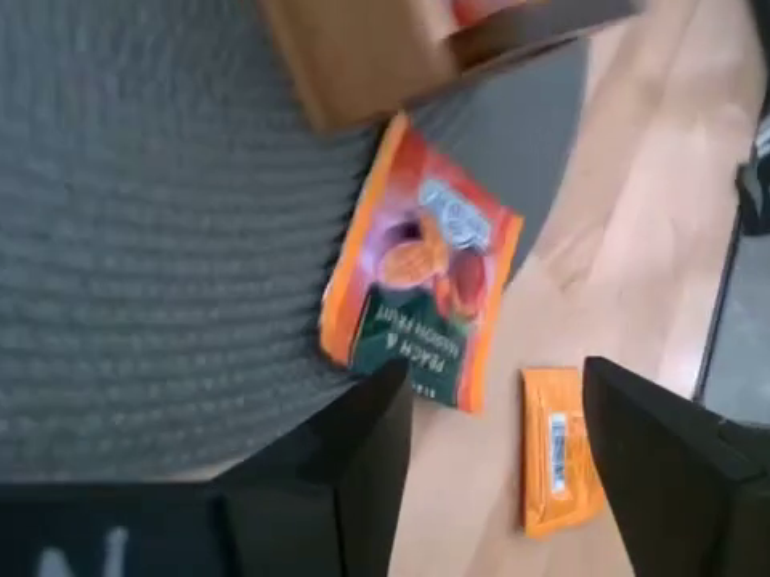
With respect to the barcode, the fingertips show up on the left side of the frame.
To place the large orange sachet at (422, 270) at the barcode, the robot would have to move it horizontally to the right in the image.
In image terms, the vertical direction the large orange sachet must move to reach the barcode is down.
